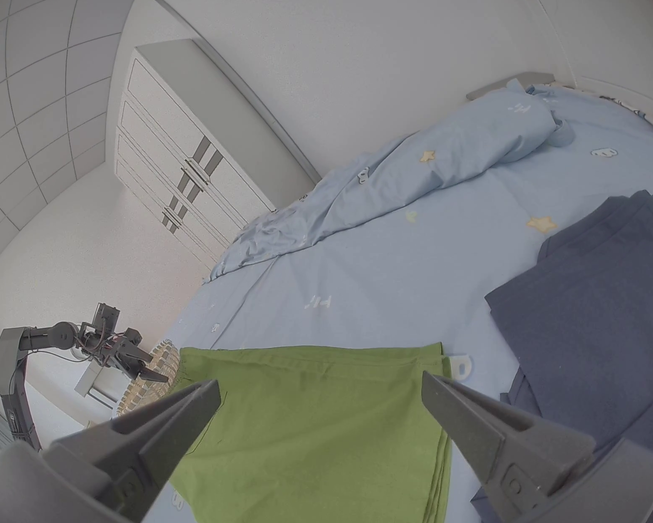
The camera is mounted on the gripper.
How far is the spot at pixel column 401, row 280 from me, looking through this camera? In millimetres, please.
288 millimetres
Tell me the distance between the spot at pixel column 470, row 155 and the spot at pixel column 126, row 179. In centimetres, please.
285.5 centimetres
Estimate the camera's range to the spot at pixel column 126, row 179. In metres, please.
1.722 metres
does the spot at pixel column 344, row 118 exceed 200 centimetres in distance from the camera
Nope
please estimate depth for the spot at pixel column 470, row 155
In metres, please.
0.344 metres
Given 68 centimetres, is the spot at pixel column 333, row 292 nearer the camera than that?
Yep
